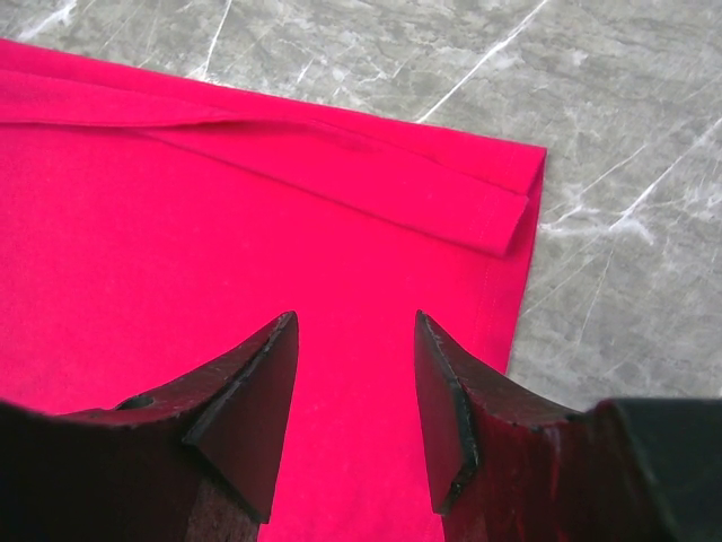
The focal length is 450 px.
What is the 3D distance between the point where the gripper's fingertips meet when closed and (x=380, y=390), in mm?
130

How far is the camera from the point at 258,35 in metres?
0.276

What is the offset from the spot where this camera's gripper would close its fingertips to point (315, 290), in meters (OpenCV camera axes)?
(-0.028, -0.005, 0.123)

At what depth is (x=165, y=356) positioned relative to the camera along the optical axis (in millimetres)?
291

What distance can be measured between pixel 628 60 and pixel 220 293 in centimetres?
27.3

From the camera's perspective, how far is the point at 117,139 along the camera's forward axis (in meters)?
0.293

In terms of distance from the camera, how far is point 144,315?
11.54 inches

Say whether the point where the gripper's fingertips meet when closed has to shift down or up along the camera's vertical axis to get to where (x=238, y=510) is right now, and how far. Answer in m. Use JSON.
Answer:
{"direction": "down", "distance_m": 0.029}

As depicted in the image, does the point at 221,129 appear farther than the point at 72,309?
No

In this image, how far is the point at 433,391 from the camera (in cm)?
10.2

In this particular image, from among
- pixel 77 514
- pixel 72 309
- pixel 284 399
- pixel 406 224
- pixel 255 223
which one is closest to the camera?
pixel 77 514

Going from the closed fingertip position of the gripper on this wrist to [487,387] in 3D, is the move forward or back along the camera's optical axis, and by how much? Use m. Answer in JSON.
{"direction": "back", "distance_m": 0.064}

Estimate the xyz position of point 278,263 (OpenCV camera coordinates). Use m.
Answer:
(-0.057, -0.003, 0.276)

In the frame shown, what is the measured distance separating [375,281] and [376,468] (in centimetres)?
11.3

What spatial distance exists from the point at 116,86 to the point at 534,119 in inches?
10.39

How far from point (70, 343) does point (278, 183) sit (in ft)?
0.609

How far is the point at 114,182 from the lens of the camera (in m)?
0.294

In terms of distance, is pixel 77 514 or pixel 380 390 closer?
pixel 77 514

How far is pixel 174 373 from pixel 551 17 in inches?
12.35

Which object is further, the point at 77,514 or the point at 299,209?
the point at 299,209

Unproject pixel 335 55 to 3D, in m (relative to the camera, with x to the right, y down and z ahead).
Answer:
(-0.021, -0.129, 0.268)

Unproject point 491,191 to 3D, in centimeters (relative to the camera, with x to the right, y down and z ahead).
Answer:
(6.5, -4.2, 23.8)

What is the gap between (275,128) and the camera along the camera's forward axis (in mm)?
266

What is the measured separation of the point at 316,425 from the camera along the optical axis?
27.5 centimetres

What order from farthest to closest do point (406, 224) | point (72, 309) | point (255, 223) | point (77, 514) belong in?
point (72, 309), point (255, 223), point (406, 224), point (77, 514)

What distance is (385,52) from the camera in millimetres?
263

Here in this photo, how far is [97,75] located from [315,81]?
0.489 ft
